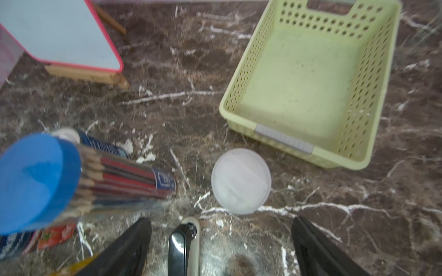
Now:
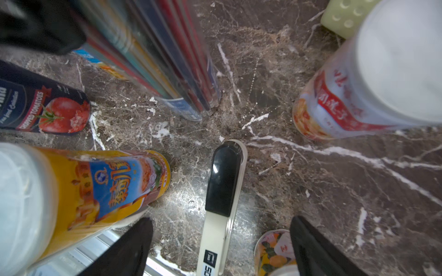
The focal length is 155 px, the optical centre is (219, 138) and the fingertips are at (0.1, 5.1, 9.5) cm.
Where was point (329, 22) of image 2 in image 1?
[233, 128]
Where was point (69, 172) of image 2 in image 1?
out of view
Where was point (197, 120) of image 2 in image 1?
[162, 206]
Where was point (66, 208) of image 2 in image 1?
out of view
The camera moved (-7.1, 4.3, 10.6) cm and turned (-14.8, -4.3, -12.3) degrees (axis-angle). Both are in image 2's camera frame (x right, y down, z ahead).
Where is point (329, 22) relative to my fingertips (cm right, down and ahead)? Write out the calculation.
In image 1: (233, 128)
Lens distortion: small
With the camera's turn undone = (233, 128) rotated by (14.8, 4.3, 12.3) degrees = (252, 91)
Disparity in x = 252 − 329 = -77 px
Pixels from centre = 252 − 219 = 33 px
Depth = (focal length × move right − pixels from centre × move ahead) ÷ disparity = (155 × (-7.1) − 33 × 10.6) ÷ (-77) = (-1100.5 − 349.8) ÷ (-77) = -1450.3 ÷ (-77) = 18.8 cm
Right of the camera ≈ 13.4 cm
Down from the camera ≈ -13.1 cm
From the fingertips = (right, down, depth) − fingertips = (13.4, -13.1, 18.8) − (0.1, 5.1, 9.5) = (13.3, -18.2, 9.3) cm
Is that point where the fingertips would close? no
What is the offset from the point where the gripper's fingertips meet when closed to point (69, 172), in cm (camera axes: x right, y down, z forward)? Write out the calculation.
In image 1: out of view, so can't triangulate
Depth ≈ 9.3 cm
Right of the camera = (x − centre x) × depth ÷ focal length = (69 − 219) × 9.3 ÷ 155 = -9.0 cm
Down from the camera = (y − centre y) × depth ÷ focal length = (172 − 138) × 9.3 ÷ 155 = 2.0 cm
From the fingertips = (right, down, depth) − fingertips = (-9.0, 2.0, 9.3) − (0.1, 5.1, 9.5) = (-9.1, -3.1, -0.2) cm
Is that point where the fingertips would close? no
